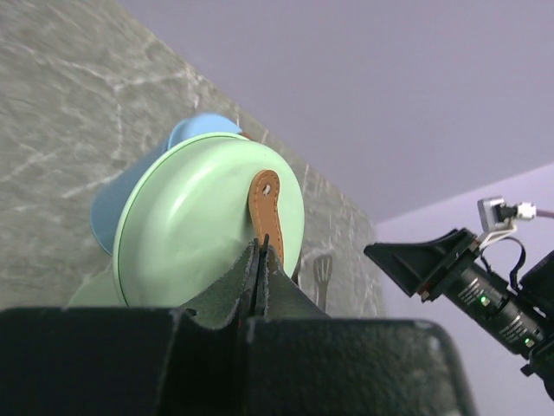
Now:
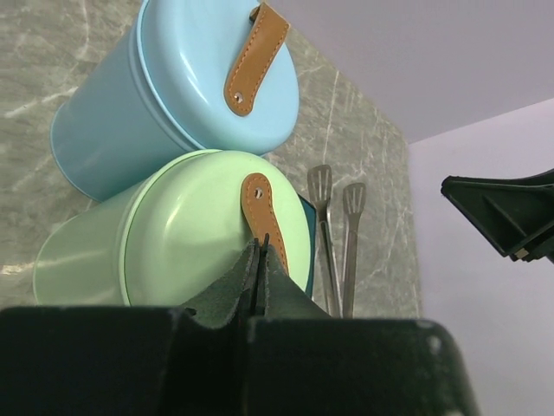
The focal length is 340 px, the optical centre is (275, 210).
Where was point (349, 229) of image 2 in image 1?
[319, 295]
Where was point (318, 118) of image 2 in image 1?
hidden
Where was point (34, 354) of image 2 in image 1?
on the gripper
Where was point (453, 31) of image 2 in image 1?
[394, 137]
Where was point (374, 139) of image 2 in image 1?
[341, 219]
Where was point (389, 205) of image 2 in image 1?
[357, 277]
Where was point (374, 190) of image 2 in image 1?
[342, 263]
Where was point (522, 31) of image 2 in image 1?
[445, 138]
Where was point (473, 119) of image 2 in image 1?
[424, 203]
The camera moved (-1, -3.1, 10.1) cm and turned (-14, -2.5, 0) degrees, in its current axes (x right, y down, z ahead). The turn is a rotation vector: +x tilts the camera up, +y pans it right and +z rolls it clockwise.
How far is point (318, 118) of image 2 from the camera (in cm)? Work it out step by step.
In image 1: hidden, so can't triangulate
Depth by eye ≈ 57.9 cm
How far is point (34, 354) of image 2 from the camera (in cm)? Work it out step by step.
In image 1: it moves with the camera, so can't triangulate
Depth by eye ≈ 3.1 cm
